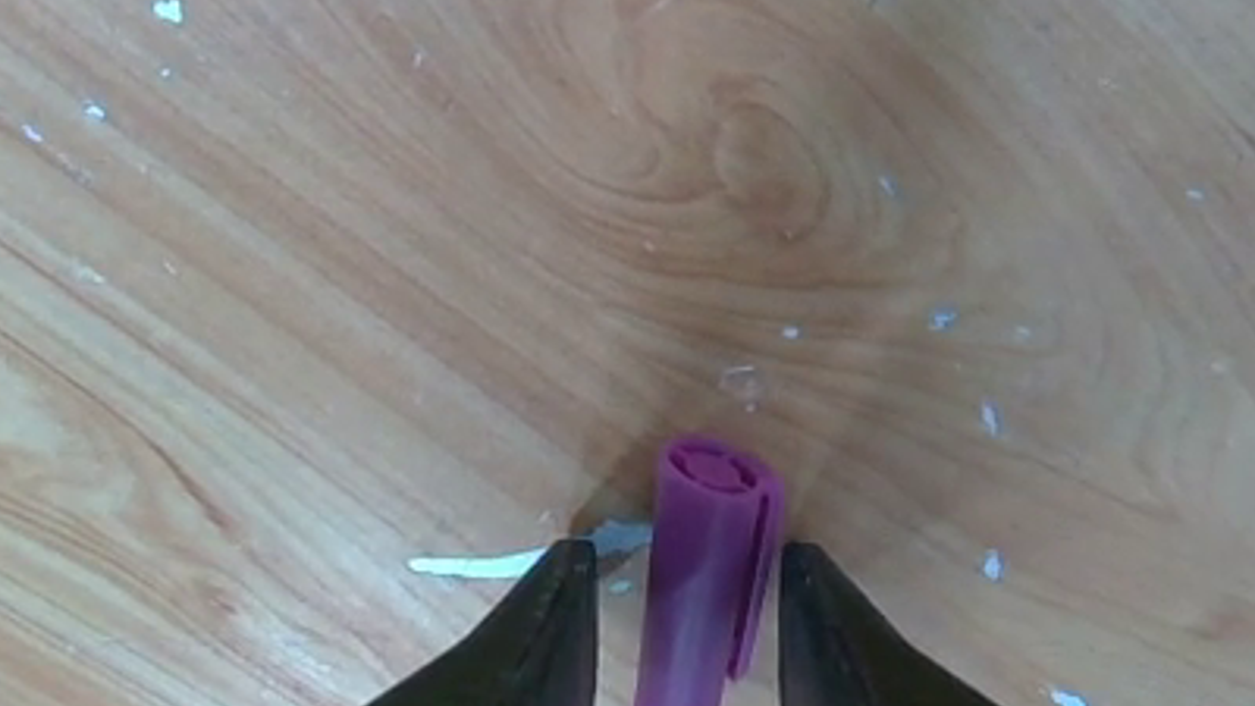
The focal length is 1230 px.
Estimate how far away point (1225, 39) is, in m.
0.11
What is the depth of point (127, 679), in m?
0.17
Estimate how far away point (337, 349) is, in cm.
13.7
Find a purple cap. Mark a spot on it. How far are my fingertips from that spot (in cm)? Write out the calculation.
Where the fingertips would meet: at (647, 567), depth ≈ 14.9 cm
Purple cap: at (720, 500), depth ≈ 13.7 cm
Ahead = object depth − fingertip depth = 13.7 − 14.9 = -1.2 cm
Right of the fingertips ≈ 0.9 cm
Down from the fingertips ≈ -0.9 cm
Total distance = √(ahead² + right² + down²) = √((-1.2)² + 0.9² + (-0.9)²) = 1.7 cm
